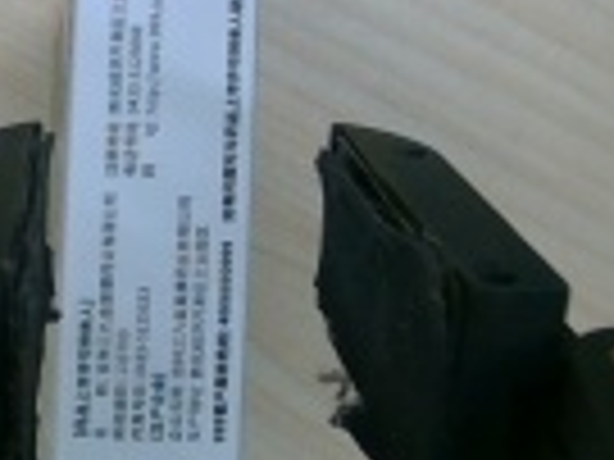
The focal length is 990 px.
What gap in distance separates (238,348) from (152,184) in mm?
28

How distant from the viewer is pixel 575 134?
272 mm

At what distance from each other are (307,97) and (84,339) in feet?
0.397

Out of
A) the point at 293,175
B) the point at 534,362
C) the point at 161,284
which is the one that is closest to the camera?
the point at 534,362

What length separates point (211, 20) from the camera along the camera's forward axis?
150mm

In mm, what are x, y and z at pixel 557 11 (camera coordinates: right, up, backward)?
(63, 57, -269)

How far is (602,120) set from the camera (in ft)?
0.899

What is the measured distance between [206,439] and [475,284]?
8.2 centimetres

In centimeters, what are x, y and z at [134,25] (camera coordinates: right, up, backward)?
(-2.6, 3.1, -14.7)

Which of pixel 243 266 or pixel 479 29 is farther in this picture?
pixel 479 29

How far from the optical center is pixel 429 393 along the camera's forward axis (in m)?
0.085

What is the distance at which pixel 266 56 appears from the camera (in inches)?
9.78

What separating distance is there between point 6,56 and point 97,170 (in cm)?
9.9

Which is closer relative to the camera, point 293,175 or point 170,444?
point 170,444

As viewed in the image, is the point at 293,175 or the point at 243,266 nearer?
the point at 243,266

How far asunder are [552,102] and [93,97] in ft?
0.512

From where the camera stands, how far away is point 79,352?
147 mm

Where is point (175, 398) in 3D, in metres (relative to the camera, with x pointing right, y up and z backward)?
(-0.020, -0.025, -0.151)

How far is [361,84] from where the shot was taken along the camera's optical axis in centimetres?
25.6

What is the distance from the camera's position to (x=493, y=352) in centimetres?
8.1

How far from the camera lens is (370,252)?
9.7cm

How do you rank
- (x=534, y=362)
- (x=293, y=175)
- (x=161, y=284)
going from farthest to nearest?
(x=293, y=175) → (x=161, y=284) → (x=534, y=362)

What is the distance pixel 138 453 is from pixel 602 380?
0.089 meters
